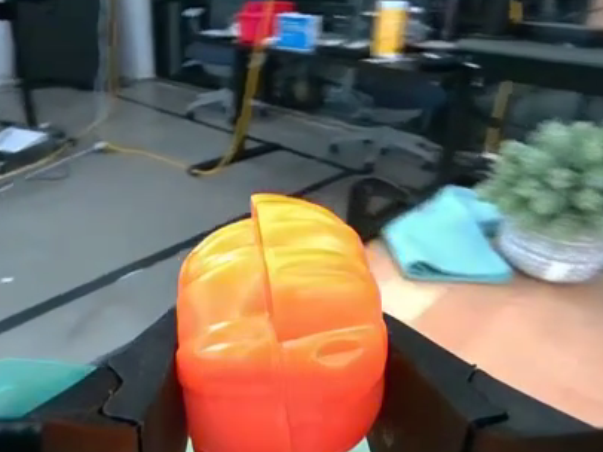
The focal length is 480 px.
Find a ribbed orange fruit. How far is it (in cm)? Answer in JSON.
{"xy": [281, 365], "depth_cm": 7.5}
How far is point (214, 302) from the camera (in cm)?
8.3
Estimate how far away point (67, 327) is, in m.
1.705
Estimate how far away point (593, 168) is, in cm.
40.0
